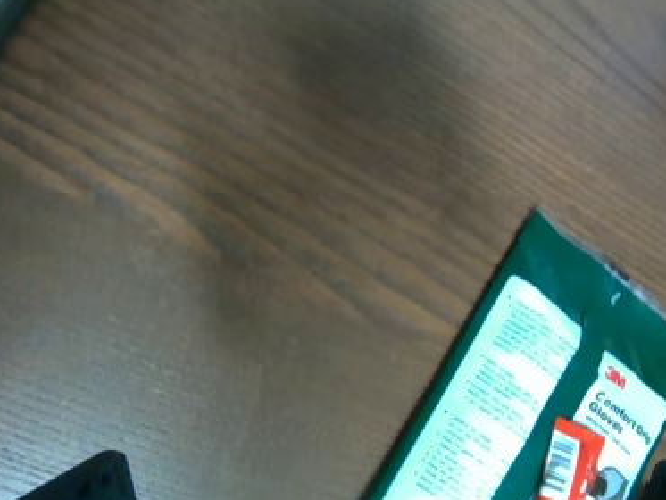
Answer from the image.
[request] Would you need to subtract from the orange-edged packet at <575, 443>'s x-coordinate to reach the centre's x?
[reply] yes
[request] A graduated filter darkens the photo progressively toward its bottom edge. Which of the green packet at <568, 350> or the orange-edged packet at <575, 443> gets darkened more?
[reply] the orange-edged packet
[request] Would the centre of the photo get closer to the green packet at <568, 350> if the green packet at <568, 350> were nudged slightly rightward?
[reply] no
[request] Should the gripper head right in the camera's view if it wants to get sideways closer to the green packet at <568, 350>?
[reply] yes
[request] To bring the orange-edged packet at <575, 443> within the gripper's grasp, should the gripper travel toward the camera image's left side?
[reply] no
